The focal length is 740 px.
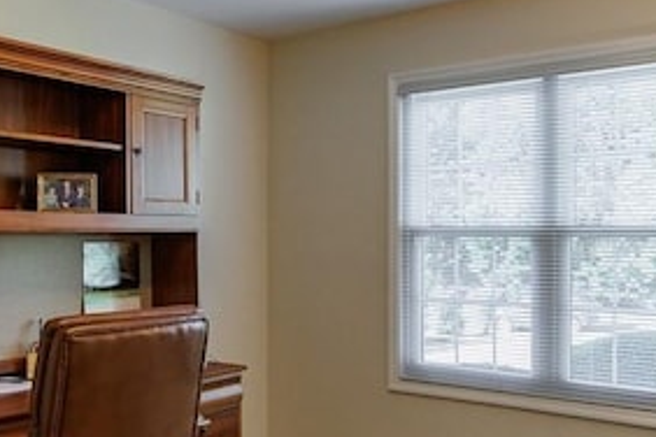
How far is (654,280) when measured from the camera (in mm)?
3166

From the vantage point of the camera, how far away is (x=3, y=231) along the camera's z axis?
2.89 metres

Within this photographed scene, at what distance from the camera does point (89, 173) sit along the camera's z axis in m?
3.47

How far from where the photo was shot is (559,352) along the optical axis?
344 cm

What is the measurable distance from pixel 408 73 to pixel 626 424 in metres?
2.07

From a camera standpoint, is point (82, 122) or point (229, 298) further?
point (229, 298)

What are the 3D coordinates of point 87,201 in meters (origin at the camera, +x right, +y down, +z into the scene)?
(-1.06, -0.08, 3.39)

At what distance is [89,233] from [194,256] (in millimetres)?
487

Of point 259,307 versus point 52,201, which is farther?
point 259,307

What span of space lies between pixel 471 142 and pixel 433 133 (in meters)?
0.23

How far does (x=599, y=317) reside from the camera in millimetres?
3334

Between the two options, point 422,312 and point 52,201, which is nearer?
point 52,201

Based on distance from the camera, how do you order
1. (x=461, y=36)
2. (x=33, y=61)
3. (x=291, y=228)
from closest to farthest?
(x=33, y=61) → (x=461, y=36) → (x=291, y=228)

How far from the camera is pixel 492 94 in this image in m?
3.70

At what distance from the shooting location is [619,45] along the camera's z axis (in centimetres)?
322

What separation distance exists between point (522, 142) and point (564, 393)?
4.03 feet

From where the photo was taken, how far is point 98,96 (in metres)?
3.44

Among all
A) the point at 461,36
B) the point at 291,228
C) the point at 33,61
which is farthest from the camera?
the point at 291,228

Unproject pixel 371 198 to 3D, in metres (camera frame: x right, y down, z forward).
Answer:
(0.25, -0.11, 4.12)

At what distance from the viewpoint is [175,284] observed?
3708mm

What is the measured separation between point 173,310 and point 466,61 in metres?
2.10

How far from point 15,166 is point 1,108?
25cm

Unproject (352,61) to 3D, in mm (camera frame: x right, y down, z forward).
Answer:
(150, -892, 4219)
